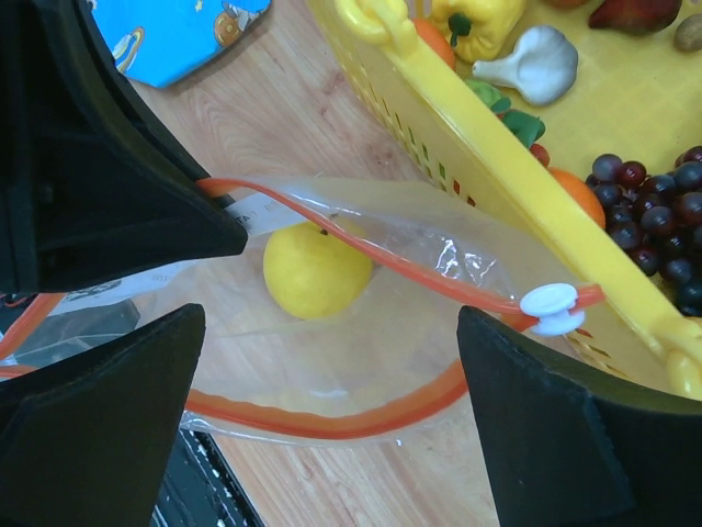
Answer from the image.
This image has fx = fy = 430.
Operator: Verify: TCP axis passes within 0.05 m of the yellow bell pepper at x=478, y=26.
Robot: No.
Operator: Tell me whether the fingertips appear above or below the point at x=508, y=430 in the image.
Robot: Above.
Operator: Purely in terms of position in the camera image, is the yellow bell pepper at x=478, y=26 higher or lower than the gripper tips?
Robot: Higher.
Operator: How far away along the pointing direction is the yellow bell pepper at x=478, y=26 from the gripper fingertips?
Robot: 27.7 cm.
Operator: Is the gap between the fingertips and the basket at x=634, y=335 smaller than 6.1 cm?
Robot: No.
